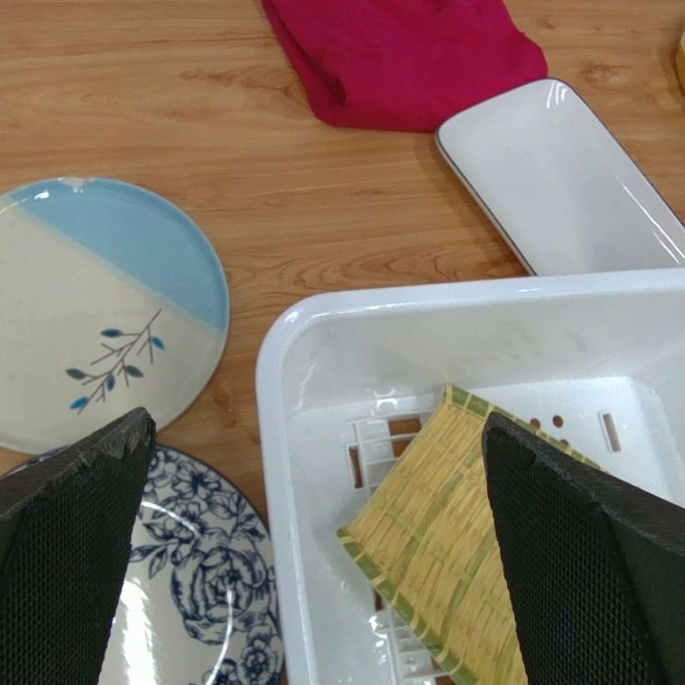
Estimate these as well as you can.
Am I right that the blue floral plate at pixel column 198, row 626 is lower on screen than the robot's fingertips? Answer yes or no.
Yes.

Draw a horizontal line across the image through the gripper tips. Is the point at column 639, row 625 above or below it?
Below.

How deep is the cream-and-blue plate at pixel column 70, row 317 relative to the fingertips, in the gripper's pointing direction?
~21.1 cm.

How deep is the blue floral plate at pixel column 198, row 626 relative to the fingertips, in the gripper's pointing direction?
~3.0 cm.

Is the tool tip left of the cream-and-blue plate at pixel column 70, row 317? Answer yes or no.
No.

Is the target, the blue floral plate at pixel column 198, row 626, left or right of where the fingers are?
Left.

